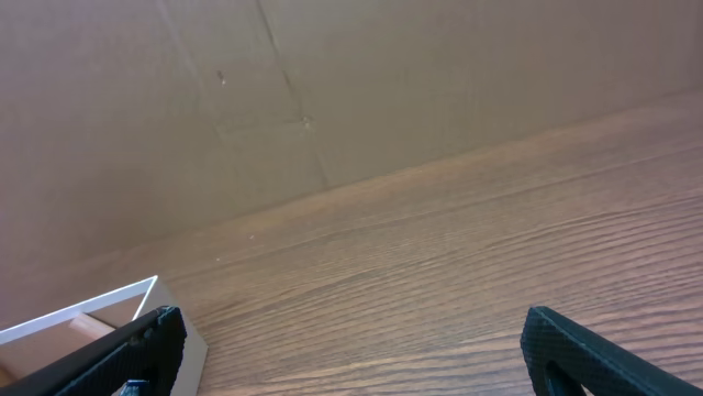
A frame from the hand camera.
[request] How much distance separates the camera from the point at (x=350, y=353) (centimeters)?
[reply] About 31.8 centimeters from the camera.
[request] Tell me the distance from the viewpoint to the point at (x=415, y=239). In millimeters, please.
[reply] It's roughly 436 millimeters from the lens.
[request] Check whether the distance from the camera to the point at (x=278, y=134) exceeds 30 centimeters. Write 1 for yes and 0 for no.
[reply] 1
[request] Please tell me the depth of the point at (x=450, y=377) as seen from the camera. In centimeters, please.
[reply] Approximately 27.1 centimeters.
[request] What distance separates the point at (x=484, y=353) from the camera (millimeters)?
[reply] Maybe 279 millimeters.
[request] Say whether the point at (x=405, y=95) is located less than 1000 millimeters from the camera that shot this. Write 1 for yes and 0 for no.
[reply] 1
